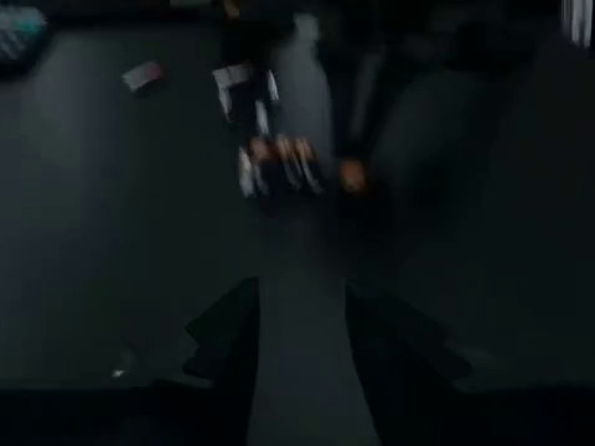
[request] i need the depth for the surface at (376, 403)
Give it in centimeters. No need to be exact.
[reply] 9 centimeters
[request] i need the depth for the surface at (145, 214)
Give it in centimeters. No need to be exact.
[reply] 29 centimeters
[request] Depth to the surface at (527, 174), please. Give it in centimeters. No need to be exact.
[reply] 32 centimeters
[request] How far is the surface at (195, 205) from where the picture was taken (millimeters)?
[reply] 296 millimeters
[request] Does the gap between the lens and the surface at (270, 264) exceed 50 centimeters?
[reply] no
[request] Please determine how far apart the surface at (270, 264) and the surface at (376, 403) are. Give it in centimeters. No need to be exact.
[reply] 18 centimeters
